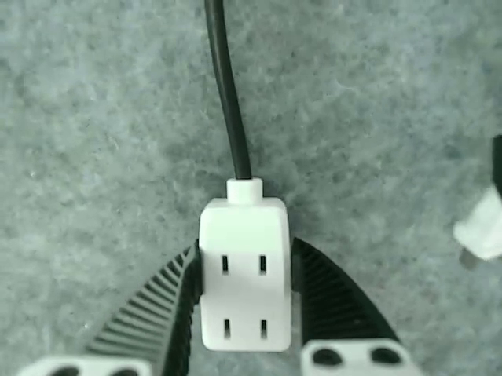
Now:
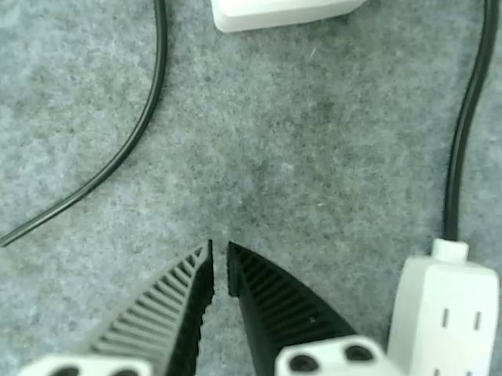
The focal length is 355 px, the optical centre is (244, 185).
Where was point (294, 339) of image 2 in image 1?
on the gripper
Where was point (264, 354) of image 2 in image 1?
on the gripper
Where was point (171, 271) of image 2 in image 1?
on the gripper
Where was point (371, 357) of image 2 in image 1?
on the gripper
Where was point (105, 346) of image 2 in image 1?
on the gripper
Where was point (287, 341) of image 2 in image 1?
on the gripper
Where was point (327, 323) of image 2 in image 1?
on the gripper
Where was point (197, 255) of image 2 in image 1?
on the gripper
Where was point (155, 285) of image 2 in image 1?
on the gripper
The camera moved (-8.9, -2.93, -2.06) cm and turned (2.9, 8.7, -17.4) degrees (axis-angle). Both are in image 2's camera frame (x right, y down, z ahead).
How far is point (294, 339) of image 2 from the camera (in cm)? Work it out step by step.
Match in image 1: it moves with the camera, so can't triangulate
Depth by eye: about 8.2 cm
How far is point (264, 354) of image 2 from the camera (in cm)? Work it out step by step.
Match in image 1: it moves with the camera, so can't triangulate
Depth by eye: about 8.0 cm
